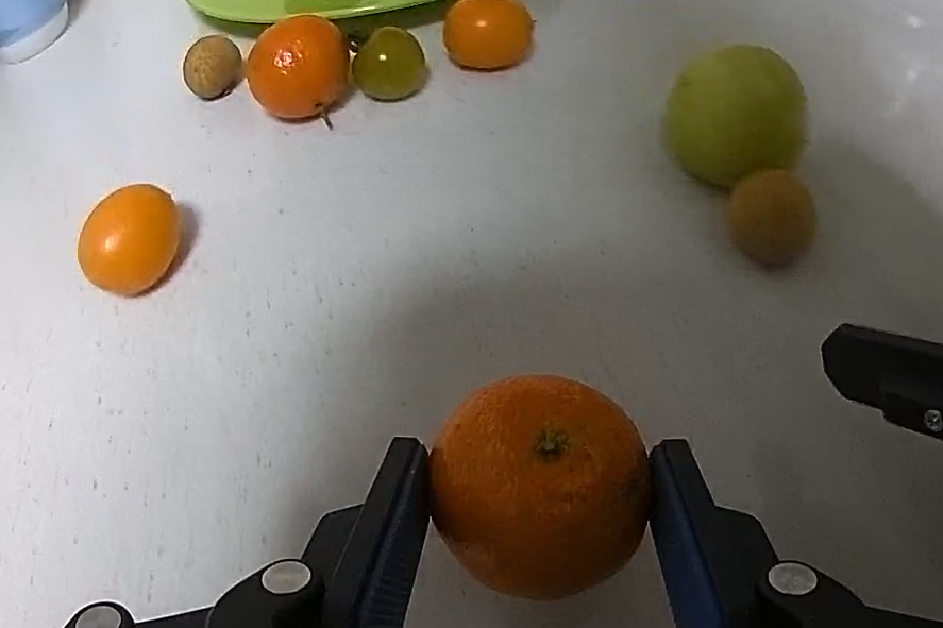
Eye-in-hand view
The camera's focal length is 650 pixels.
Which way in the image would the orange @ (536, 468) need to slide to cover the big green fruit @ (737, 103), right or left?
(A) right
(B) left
(A)
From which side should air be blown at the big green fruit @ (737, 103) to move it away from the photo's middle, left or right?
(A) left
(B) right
(A)
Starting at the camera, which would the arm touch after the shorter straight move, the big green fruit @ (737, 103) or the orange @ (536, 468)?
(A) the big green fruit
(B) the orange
(B)
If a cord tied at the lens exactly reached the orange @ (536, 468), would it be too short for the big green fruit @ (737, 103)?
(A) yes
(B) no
(A)
